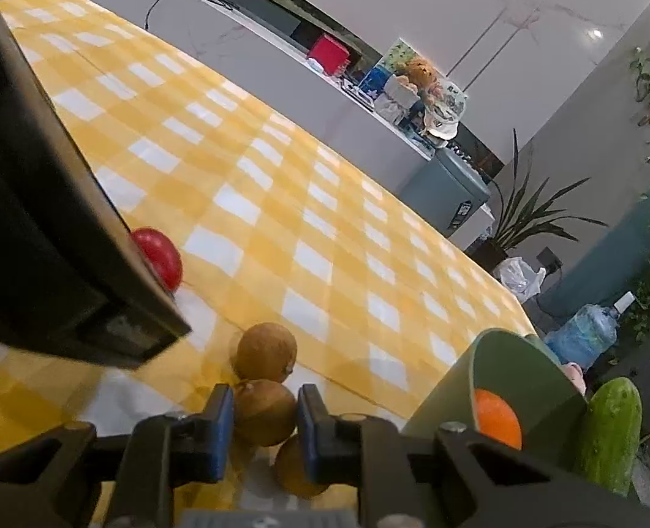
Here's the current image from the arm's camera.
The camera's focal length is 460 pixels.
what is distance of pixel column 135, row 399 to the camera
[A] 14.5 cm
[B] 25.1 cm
[A]

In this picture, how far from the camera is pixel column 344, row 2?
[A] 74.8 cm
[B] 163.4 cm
[B]

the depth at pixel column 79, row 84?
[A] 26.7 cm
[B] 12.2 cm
[A]

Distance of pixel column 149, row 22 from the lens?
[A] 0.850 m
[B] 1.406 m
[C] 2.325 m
[B]

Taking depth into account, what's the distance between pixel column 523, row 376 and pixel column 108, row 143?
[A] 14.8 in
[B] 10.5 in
[B]

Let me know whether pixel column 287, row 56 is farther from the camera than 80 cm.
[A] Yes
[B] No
[A]

